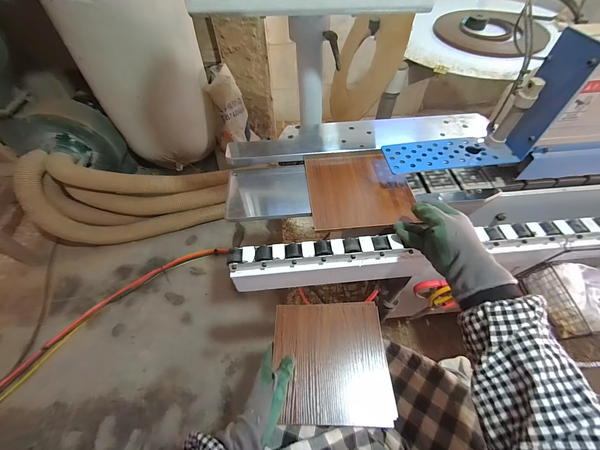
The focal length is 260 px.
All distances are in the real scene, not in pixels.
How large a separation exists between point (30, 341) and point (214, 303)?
0.85m

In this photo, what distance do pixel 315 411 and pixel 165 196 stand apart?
154.0 cm

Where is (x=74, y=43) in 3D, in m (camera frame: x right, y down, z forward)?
(-1.043, -0.840, 1.223)

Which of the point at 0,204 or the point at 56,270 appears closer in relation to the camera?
the point at 0,204

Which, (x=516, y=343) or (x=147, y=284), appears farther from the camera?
(x=147, y=284)

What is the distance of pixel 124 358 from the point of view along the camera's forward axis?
1.16 metres

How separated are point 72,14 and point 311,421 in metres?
1.75

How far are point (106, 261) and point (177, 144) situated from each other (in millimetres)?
810

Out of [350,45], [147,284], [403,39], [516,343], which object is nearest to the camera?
[516,343]

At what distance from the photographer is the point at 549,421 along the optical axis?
0.23m

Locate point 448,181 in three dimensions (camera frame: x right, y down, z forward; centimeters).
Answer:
(29.9, -8.7, 53.0)

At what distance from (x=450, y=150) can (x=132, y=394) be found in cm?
140.9

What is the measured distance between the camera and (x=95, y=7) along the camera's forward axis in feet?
3.80

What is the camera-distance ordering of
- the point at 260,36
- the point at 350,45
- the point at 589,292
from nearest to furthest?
the point at 589,292 < the point at 350,45 < the point at 260,36

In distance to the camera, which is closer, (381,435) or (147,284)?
(381,435)

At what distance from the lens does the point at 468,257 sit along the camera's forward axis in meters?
0.33

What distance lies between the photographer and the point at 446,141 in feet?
1.66

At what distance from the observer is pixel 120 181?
4.957ft

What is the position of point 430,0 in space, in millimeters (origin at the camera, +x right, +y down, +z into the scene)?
(223, -384, 451)

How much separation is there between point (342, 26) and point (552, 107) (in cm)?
183.3

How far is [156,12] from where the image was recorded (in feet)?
4.11

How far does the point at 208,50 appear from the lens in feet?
5.99

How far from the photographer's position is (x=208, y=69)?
1.76 metres
